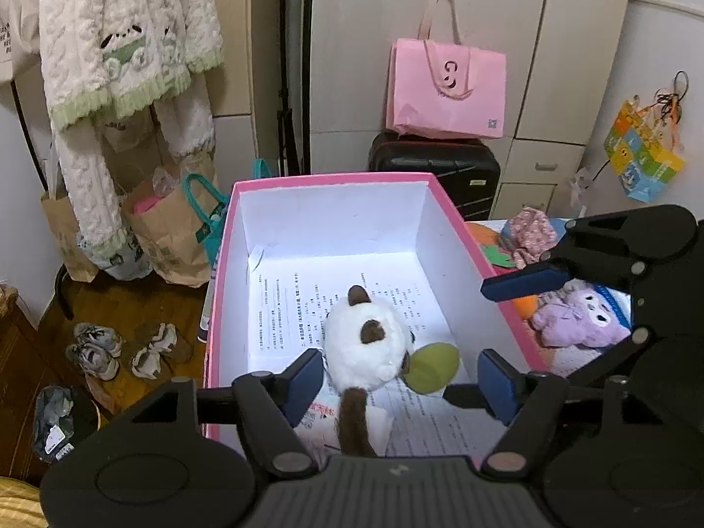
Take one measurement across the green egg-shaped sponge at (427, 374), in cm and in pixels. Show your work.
True span ≈ 5.0 cm
Edges: (419, 394), (443, 342)
Span in the image = √((443 - 419)² + (394 - 342)²) = 57 px
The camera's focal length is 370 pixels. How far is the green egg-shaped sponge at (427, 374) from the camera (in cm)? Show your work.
Depth = focal length · true span / span in the image = 370 · 5.0 / 57 = 32.5 cm
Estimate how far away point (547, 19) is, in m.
0.87
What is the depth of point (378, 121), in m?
1.04
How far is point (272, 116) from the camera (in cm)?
116.8
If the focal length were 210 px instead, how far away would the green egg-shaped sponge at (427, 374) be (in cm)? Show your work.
Depth = focal length · true span / span in the image = 210 · 5.0 / 57 = 18.4 cm
